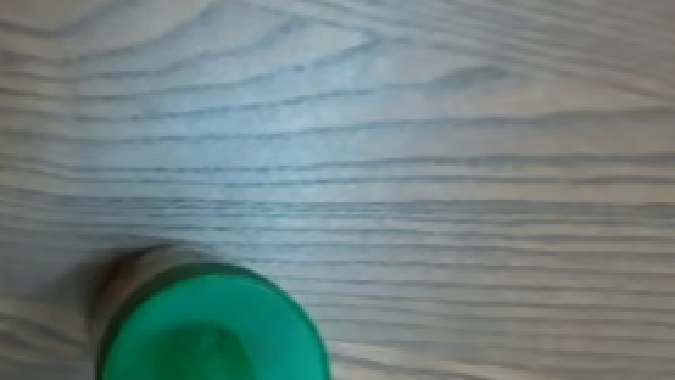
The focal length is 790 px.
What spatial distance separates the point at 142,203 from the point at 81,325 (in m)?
0.051

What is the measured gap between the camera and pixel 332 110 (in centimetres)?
31.2

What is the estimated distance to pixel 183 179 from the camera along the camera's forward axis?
0.965ft

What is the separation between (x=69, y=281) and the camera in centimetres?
28.1

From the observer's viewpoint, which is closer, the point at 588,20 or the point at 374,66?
the point at 374,66

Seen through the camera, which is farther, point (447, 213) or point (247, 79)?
point (447, 213)

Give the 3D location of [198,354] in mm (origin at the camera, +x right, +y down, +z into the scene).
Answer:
(-38, 45, 213)

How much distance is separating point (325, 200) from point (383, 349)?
2.55 inches

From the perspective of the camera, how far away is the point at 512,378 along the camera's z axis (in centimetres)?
33.9

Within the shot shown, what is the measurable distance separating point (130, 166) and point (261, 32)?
0.232ft

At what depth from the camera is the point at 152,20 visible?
28.9cm

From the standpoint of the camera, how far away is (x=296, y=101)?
0.307 meters

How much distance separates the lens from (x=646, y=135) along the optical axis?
0.355 m

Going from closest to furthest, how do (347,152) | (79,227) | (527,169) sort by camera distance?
1. (79,227)
2. (347,152)
3. (527,169)

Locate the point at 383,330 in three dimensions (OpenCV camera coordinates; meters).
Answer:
(0.018, 0.056, 0.321)

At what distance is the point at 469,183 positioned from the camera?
330 millimetres

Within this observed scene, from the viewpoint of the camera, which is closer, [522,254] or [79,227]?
[79,227]

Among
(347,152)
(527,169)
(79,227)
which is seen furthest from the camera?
(527,169)

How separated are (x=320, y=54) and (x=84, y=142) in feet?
0.313

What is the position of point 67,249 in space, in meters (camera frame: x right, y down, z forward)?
(-0.100, 0.022, 0.281)

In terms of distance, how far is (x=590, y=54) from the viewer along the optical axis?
346 millimetres

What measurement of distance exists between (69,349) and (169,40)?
121mm

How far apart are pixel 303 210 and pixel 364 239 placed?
2.7 cm
